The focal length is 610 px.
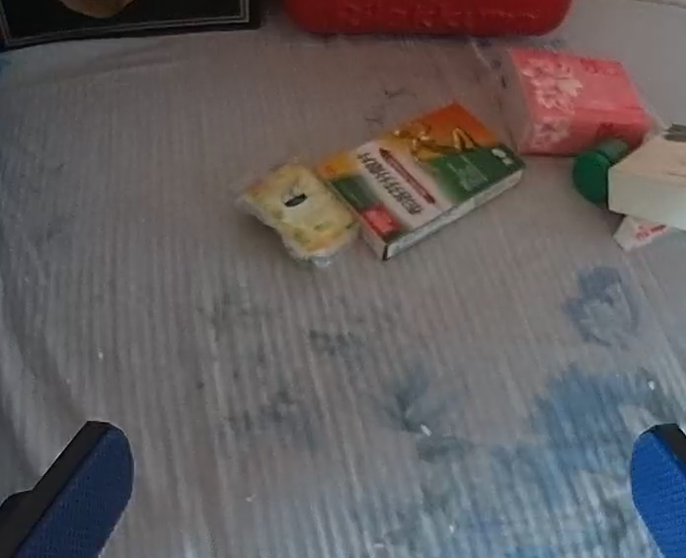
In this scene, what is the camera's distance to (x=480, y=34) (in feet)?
1.876

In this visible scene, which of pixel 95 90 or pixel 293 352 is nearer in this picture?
pixel 293 352

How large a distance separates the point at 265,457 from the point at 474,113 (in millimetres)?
345

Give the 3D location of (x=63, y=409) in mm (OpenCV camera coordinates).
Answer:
(-175, 82, 346)

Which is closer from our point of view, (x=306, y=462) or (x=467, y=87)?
(x=306, y=462)

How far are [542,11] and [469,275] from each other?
300 mm

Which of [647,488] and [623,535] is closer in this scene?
[647,488]

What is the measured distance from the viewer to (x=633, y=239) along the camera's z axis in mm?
436

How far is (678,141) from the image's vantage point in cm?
45.2

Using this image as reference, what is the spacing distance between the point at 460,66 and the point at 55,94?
385 millimetres

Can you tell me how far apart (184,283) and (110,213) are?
88mm

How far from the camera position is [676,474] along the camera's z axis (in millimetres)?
91

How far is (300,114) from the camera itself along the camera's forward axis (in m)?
0.500

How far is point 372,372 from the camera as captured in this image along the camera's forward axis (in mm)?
377

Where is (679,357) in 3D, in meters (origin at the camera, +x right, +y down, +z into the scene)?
(0.244, 0.060, 0.393)

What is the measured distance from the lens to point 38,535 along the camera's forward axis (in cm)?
7.9

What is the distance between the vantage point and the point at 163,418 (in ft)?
1.152

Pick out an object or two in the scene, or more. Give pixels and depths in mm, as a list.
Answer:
- orange-green box (423,178): 441 mm
